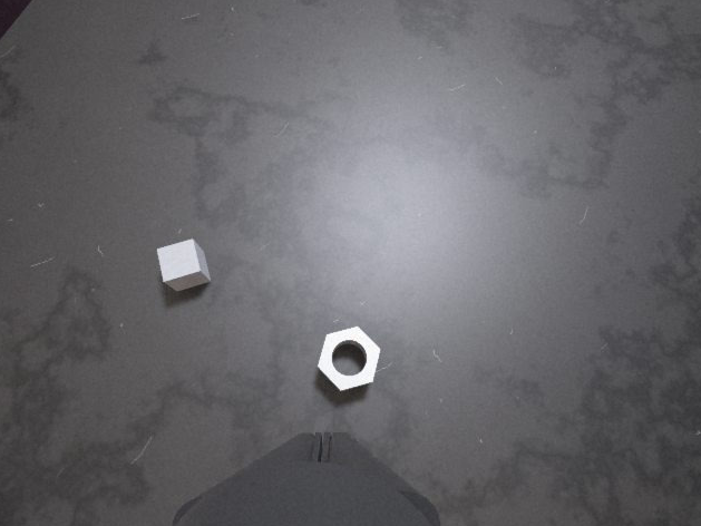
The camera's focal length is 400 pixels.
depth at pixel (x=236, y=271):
26.2 centimeters
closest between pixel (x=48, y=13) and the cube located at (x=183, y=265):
the cube located at (x=183, y=265)
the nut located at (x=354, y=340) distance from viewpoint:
23.3 centimeters
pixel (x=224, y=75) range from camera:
31.4 centimeters
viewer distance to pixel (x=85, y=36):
32.2 centimeters
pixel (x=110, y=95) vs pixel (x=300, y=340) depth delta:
5.5 centimeters
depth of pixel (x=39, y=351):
24.1 centimeters
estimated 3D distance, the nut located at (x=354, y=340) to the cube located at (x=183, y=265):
11.1 centimeters
